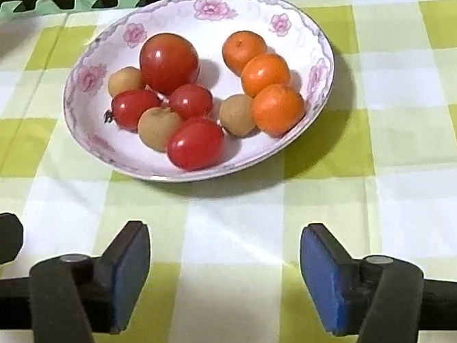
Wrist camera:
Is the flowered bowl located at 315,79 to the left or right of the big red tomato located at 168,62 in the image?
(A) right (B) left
(A)

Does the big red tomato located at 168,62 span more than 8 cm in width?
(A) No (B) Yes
(A)

